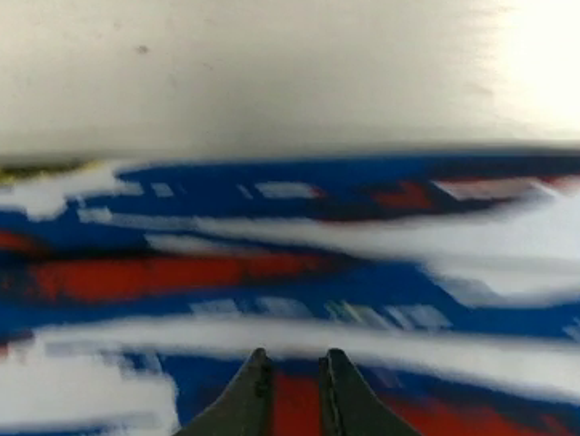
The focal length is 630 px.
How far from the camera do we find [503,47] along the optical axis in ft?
0.508

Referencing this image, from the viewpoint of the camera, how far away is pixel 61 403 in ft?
0.647

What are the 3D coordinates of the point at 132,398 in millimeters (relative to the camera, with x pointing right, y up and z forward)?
(-52, -59, 191)

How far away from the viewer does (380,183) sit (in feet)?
0.521

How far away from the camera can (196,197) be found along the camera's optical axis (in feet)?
0.555

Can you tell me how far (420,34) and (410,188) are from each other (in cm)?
4.1

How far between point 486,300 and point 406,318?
0.074 ft

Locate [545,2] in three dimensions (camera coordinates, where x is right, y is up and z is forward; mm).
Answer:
(65, 55, 150)

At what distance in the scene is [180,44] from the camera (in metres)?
0.173

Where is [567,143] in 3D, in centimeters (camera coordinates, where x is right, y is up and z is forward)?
(7.4, 2.0, 15.5)

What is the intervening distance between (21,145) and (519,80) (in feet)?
0.489

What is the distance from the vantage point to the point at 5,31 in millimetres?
182

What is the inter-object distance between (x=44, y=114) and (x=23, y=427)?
0.109 m

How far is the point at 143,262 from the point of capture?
176 millimetres

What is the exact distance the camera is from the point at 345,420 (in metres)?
0.088

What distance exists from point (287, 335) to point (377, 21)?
0.300 ft

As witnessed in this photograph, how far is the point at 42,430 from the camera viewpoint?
202mm

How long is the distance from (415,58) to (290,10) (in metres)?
0.036
